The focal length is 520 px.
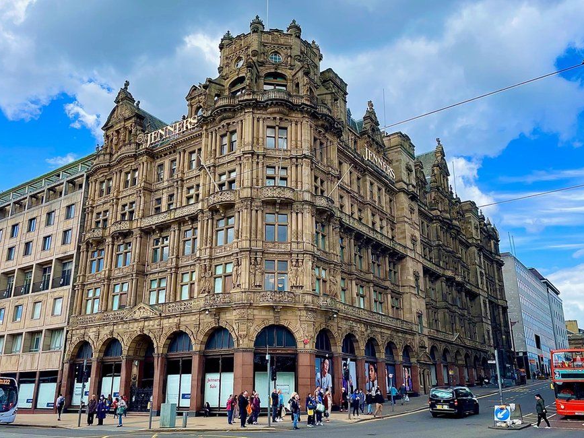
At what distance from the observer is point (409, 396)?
5270 cm

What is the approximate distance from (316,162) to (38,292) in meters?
34.2

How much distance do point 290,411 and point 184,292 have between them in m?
15.9

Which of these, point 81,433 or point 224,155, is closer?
point 81,433

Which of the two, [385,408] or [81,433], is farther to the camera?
[385,408]

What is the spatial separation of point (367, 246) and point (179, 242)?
61.2ft

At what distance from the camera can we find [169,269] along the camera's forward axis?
46.3 metres

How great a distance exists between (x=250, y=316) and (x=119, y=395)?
43.7ft

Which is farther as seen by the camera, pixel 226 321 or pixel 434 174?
pixel 434 174

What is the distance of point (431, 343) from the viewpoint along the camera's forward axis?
198ft

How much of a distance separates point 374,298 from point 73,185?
3652cm

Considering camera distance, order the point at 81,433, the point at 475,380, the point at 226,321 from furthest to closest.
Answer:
the point at 475,380, the point at 226,321, the point at 81,433

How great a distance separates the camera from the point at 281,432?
27.8m

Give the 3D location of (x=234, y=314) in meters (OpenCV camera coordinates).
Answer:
(-4.38, 7.20, 39.39)

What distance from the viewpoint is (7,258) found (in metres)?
63.0

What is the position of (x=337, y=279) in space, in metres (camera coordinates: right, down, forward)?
(3.90, 5.21, 45.08)

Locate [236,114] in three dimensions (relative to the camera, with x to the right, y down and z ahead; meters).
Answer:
(-4.96, -9.30, 46.26)

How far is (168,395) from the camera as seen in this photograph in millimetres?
42250

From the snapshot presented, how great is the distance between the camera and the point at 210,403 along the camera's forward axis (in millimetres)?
39606

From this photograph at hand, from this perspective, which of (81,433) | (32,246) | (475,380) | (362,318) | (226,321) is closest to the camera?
(81,433)

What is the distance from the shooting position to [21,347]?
55.5m

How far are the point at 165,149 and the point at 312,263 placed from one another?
20575mm

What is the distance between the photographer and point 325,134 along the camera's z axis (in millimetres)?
48416
